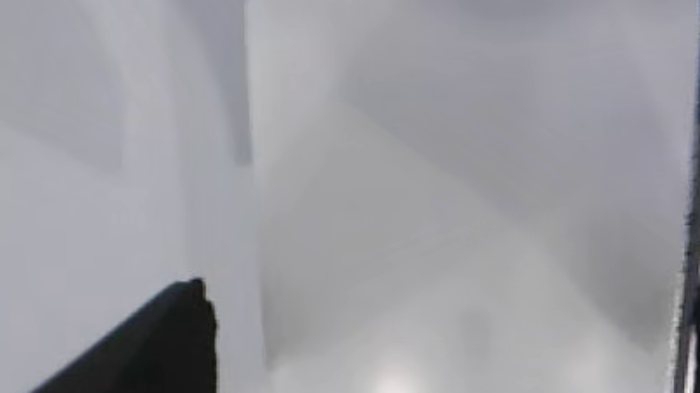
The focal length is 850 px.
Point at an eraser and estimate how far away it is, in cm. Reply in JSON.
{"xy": [475, 81], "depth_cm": 11.3}
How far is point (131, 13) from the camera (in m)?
0.142
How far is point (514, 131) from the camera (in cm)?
11.5
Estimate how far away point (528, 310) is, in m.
0.125
